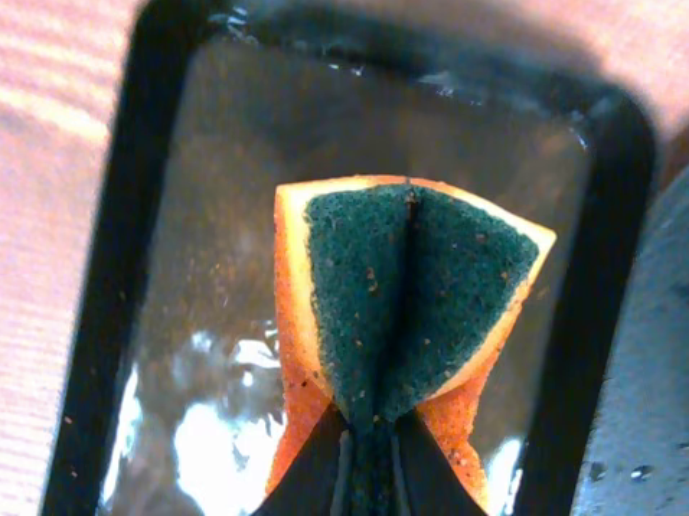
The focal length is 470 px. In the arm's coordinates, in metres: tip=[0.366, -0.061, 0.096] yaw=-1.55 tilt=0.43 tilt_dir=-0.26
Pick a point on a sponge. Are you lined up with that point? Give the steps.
Sponge: at (401, 299)
Spot straight below the gripper: (365, 423)
Gap right in the picture ≈ 0.005 m
Gap up in the picture ≈ 0.027 m
Picture right, in the arm's axes = (cos(yaw), sin(yaw)) = (cos(-1.55), sin(-1.55)) = (0.021, -1.000)
Picture up, in the arm's axes = (-sin(yaw), cos(yaw)) = (1.000, 0.021)
Move = gap right * picture right + gap up * picture up = 0.005 * (0.021, -1.000) + 0.027 * (1.000, 0.021) = (0.027, -0.004) m
Target = tip + move = (0.366, -0.061) + (0.027, -0.004) = (0.393, -0.065) m
Distance to move = sqrt(0.027^2 + (-0.004)^2) = 0.027 m
Lined up (within 0.02 m)? 0.027 >= 0.02, so no
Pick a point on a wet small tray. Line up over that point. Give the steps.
Wet small tray: at (121, 286)
Spot straight below the gripper: (365, 423)
Gap right in the picture ≈ -0.081 m
Gap up in the picture ≈ 0.019 m
Picture right, in the arm's axes = (cos(yaw), sin(yaw)) = (cos(-1.55), sin(-1.55)) = (0.021, -1.000)
Picture up, in the arm's axes = (-sin(yaw), cos(yaw)) = (1.000, 0.021)
Move = gap right * picture right + gap up * picture up = -0.081 * (0.021, -1.000) + 0.019 * (1.000, 0.021) = (0.017, 0.081) m
Target = tip + move = (0.366, -0.061) + (0.017, 0.081) = (0.383, 0.020) m
Distance to move = sqrt(0.017^2 + 0.081^2) = 0.083 m
Lined up to begin with (within 0.02 m)? 0.083 >= 0.02, so no
